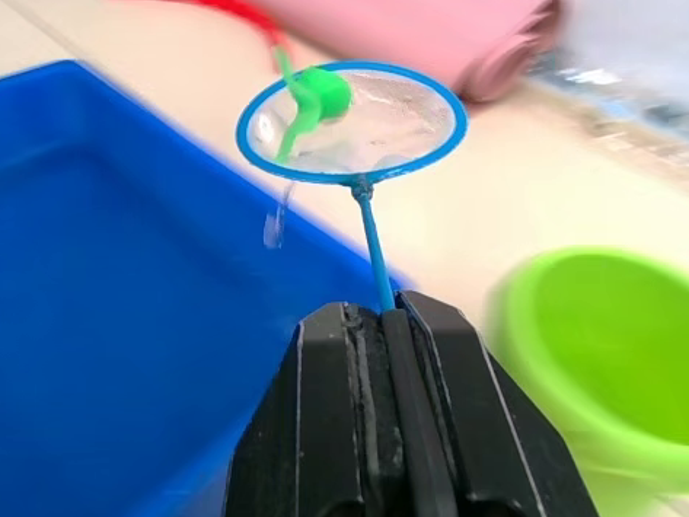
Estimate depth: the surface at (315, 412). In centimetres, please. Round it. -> 6 cm.
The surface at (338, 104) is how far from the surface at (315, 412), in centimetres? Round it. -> 15 cm.
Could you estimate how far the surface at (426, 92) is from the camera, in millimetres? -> 200 mm.
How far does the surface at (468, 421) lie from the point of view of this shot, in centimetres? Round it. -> 6 cm.
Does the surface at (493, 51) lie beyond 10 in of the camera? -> Yes.
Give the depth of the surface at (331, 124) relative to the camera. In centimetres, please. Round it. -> 19 cm.
